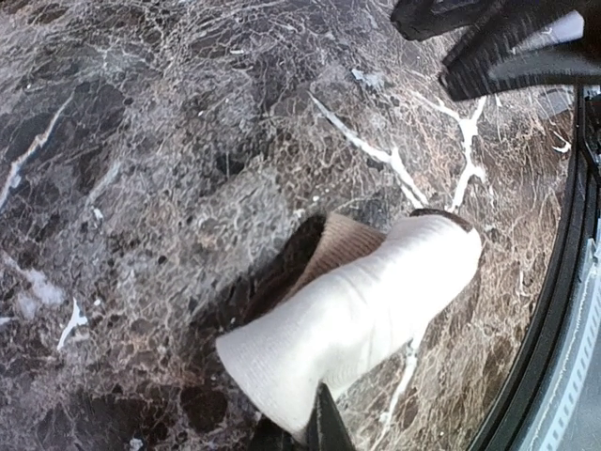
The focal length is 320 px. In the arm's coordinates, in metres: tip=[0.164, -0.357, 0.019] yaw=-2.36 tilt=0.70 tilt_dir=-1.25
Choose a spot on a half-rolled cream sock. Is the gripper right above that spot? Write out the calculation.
Half-rolled cream sock: pixel (345, 321)
Spot straight below the gripper: (285, 384)
Error right in the image: about 0.006 m
Error up in the image: about 0.024 m
Image right, in the arm's axes = (cos(yaw), sin(yaw)) = (cos(-2.36), sin(-2.36)) = (-0.710, -0.704)
Image up, in the arm's axes = (-sin(yaw), cos(yaw)) = (0.704, -0.710)
Move = error right * image right + error up * image up = 0.006 * (-0.710, -0.704) + 0.024 * (0.704, -0.710) = (0.013, -0.021) m
New position = tip + move = (0.164, -0.357) + (0.013, -0.021) = (0.177, -0.378) m
Distance to move = sqrt(0.013^2 + (-0.021)^2) = 0.025 m
Lined up (within 0.02 m)? 0.025 >= 0.02, so no
